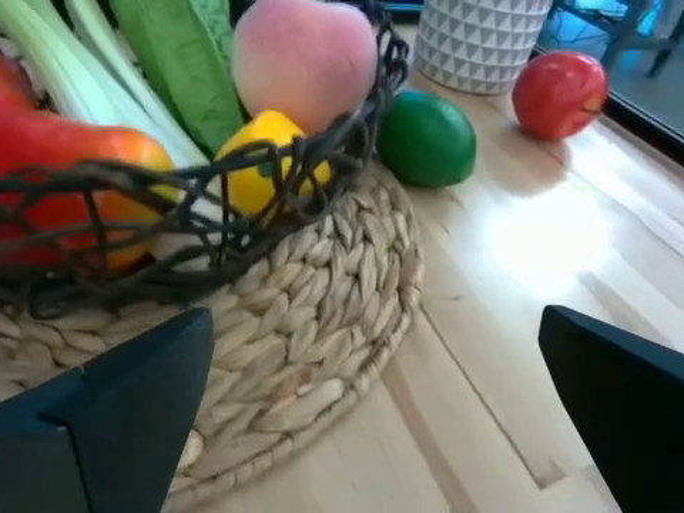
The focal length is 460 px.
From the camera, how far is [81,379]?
0.230ft

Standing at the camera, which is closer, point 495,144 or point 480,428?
point 480,428

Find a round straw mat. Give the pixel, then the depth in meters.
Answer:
[318, 312], 0.240 meters

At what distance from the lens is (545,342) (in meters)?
0.108

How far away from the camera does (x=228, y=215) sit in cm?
15.6

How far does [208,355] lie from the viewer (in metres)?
0.104

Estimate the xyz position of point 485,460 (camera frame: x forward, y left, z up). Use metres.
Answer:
(0.210, -0.065, -0.093)

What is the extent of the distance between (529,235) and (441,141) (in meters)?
0.093

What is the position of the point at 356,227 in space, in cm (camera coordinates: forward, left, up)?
(28.6, -0.9, 1.8)

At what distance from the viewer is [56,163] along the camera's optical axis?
6.01 inches

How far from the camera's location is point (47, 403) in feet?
0.207

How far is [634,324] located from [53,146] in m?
0.318

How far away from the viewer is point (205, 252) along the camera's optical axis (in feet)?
0.582

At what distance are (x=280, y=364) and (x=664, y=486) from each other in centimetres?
16.4

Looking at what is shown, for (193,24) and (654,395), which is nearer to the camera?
(654,395)

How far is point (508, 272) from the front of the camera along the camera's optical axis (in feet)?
0.991

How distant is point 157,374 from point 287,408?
13.0 centimetres

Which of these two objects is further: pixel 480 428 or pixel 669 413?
pixel 480 428
